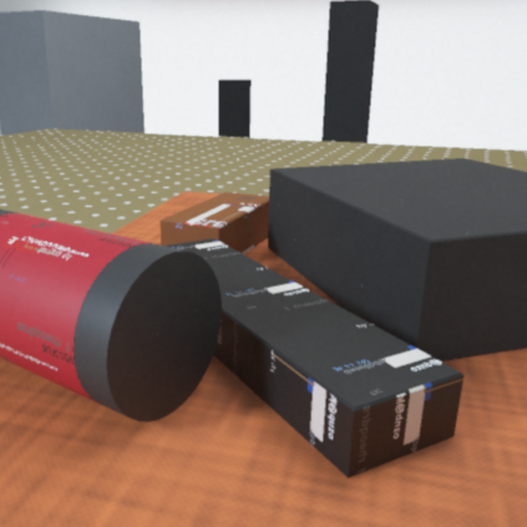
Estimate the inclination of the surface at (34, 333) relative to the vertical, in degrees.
6 deg
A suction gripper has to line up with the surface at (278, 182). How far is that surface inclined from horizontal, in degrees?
90 deg
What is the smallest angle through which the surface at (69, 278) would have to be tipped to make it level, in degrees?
42 deg
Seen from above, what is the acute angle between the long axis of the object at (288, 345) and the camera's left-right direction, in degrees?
58 deg
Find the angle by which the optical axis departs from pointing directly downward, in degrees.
71 deg
